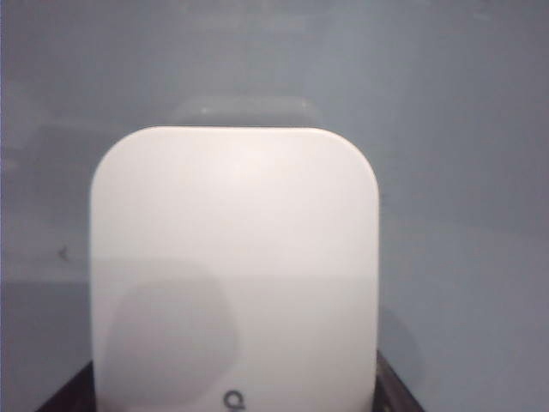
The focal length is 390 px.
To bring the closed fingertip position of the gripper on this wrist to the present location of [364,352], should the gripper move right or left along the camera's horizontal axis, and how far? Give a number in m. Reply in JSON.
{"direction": "right", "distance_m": 0.027}

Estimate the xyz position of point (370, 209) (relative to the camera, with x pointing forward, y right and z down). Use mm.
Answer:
(82, 19, 1)

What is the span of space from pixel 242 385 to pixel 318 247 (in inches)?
1.29

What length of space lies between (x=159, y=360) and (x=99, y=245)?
0.026 meters

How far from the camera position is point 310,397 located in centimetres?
8.2

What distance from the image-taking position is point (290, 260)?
82 mm

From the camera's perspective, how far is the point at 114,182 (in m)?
0.078

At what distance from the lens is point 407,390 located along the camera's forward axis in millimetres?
81

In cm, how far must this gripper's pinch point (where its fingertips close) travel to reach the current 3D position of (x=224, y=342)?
1.7

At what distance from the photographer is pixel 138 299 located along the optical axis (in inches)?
3.16

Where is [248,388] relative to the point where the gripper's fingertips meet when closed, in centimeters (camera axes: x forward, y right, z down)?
(-1.4, 0.2, 0.1)

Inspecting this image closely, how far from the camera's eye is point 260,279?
82 mm

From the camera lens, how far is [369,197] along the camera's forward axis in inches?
3.24

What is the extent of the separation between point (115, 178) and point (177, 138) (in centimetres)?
1.5

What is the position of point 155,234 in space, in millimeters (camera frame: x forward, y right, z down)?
(80, -25, 6)

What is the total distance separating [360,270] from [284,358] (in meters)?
0.024

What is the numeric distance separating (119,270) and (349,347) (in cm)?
5.0

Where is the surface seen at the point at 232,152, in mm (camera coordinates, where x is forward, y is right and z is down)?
(81, -10, -11)

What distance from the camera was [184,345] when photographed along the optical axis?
81 mm

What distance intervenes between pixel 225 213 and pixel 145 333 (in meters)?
0.030

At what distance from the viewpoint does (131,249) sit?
80 mm
